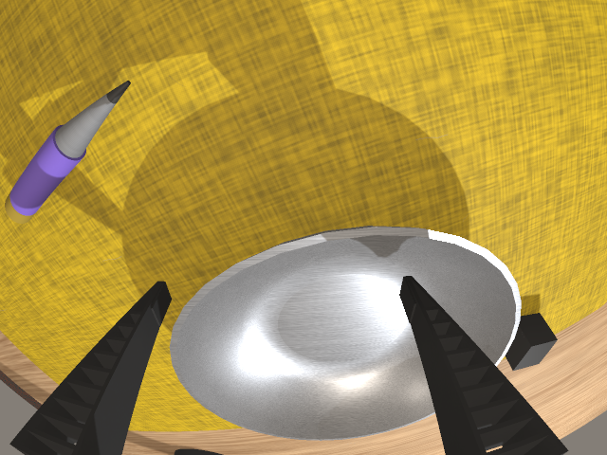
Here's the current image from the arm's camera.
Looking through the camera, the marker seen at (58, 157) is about 3.8 inches away.
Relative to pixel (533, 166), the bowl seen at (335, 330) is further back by 1.8 inches.
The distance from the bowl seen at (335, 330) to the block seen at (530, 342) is 5.4 inches.
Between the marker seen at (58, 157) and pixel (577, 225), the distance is 10.9 inches.
